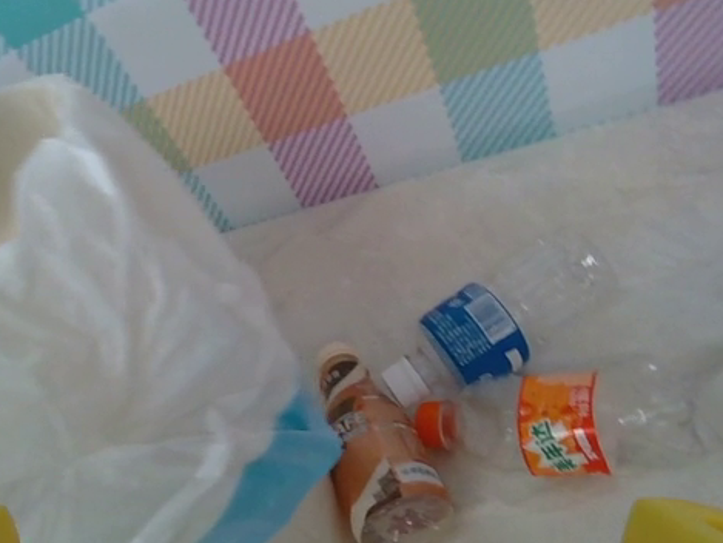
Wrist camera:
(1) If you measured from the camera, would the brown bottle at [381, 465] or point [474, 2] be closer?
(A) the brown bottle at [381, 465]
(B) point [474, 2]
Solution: (A)
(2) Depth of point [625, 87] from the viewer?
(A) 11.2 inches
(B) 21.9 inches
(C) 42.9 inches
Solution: (B)
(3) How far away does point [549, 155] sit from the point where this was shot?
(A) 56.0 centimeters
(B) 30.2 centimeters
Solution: (A)
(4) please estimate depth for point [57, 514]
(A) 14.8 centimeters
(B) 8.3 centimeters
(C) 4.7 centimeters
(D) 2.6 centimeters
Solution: (A)
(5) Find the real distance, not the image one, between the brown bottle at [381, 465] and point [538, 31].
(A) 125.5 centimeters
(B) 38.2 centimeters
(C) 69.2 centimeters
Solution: (B)
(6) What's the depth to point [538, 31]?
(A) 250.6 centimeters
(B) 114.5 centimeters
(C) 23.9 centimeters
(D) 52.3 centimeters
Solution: (D)
